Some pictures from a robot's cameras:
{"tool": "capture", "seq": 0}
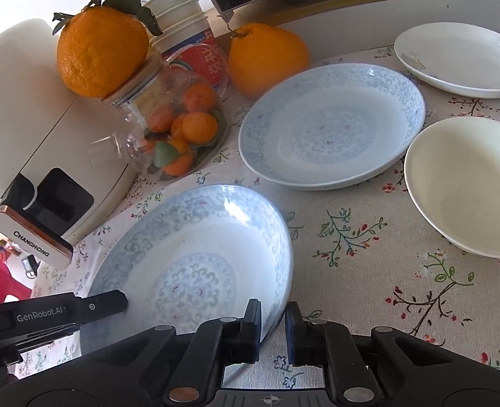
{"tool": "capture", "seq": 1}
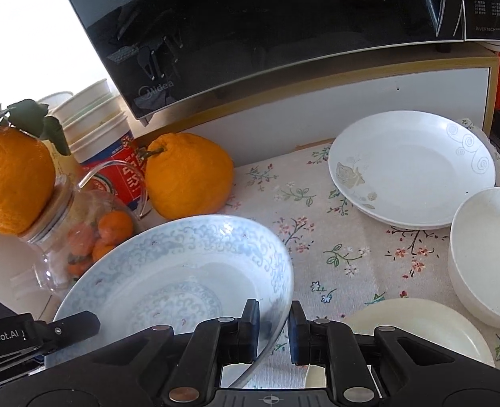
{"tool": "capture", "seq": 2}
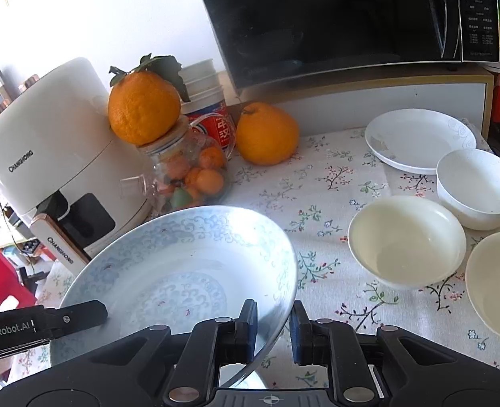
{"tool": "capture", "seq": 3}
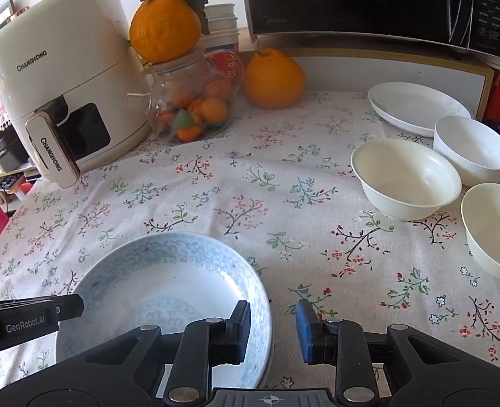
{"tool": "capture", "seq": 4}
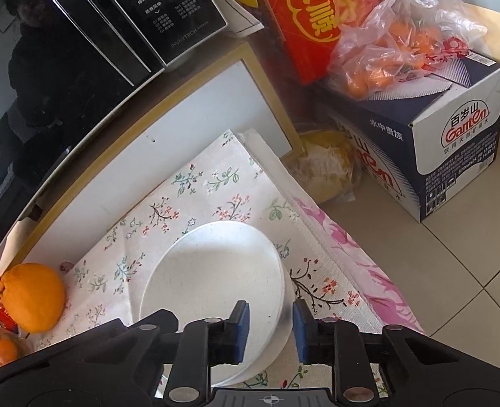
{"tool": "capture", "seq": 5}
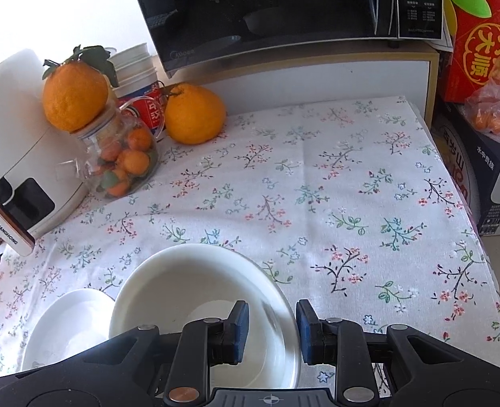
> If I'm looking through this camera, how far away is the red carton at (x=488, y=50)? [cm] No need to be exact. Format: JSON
{"answer_cm": 44}
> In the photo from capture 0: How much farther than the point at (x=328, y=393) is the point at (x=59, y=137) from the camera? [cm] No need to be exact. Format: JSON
{"answer_cm": 24}
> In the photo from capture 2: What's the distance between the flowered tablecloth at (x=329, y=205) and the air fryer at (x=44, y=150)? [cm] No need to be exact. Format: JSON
{"answer_cm": 40}
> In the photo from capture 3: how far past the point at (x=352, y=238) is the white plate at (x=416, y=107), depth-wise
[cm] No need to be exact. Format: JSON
{"answer_cm": 18}
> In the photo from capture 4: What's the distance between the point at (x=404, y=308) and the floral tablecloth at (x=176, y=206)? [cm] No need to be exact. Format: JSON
{"answer_cm": 26}
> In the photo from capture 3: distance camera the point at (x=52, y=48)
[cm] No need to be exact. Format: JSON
{"answer_cm": 30}
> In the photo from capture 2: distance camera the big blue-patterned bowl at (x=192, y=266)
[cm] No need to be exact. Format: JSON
{"answer_cm": 20}
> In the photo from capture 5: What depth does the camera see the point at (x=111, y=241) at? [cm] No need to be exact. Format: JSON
{"answer_cm": 38}
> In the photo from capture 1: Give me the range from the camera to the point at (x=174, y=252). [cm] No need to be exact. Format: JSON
{"answer_cm": 20}
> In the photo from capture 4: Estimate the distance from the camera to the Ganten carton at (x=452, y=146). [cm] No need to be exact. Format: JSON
{"answer_cm": 39}
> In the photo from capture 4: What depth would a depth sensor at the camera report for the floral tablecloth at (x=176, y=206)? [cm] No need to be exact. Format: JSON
{"answer_cm": 34}
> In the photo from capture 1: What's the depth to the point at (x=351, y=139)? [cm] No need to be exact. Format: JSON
{"answer_cm": 32}
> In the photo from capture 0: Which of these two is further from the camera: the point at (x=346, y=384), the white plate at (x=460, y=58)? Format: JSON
{"answer": "white plate at (x=460, y=58)"}
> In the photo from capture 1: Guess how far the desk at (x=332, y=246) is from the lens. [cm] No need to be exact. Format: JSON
{"answer_cm": 26}
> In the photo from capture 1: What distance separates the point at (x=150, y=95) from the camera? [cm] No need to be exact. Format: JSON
{"answer_cm": 29}
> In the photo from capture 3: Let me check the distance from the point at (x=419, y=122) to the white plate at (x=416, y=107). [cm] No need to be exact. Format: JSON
{"answer_cm": 6}
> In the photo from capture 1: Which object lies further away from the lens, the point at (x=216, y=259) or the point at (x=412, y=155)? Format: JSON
{"answer": "point at (x=412, y=155)"}
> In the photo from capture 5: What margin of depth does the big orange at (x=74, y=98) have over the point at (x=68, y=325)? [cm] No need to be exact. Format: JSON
{"answer_cm": 6}
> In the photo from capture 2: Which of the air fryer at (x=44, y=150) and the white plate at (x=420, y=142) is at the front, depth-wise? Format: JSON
{"answer": "air fryer"}
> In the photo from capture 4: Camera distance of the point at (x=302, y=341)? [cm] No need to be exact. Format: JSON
{"answer_cm": 9}
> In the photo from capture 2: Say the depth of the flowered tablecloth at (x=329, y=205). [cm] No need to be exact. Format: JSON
{"answer_cm": 38}
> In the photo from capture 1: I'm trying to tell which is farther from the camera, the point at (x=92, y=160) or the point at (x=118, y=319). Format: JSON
{"answer": "point at (x=92, y=160)"}
